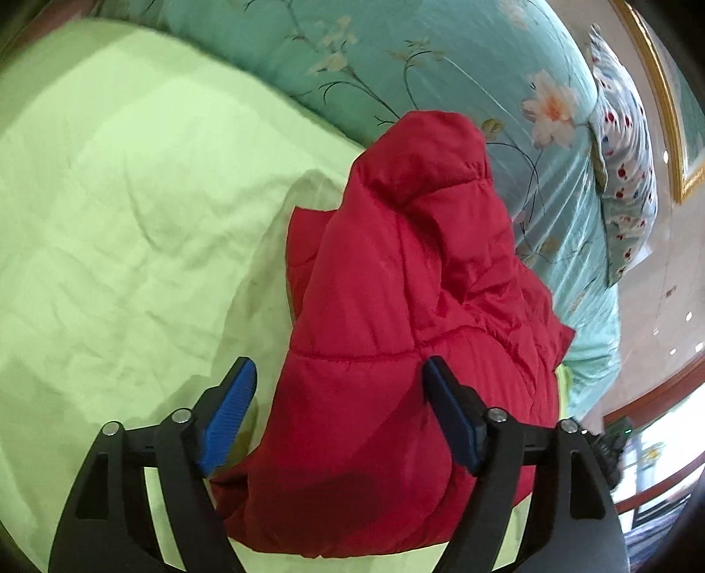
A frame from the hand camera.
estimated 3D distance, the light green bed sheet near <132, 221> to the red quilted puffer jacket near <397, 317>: 157 millimeters
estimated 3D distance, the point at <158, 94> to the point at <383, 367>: 262 millimeters
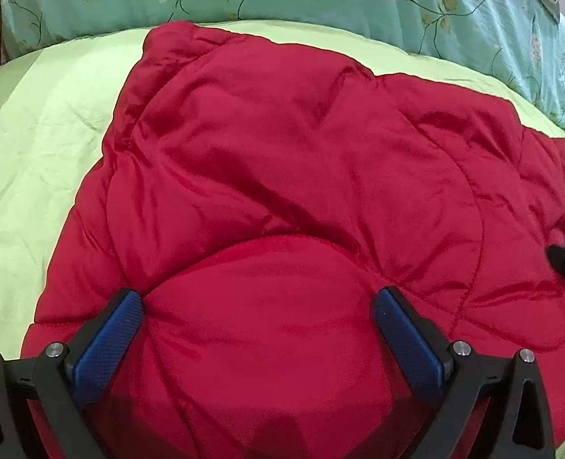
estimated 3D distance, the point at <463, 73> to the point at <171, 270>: 507 millimeters
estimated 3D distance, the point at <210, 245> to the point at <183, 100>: 76 millimeters
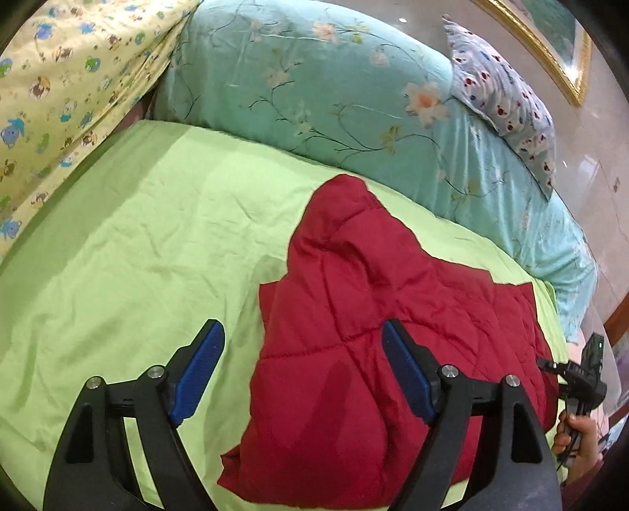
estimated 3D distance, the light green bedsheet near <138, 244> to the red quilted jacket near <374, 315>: 269 millimeters
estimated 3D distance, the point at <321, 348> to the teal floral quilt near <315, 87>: 449 millimeters
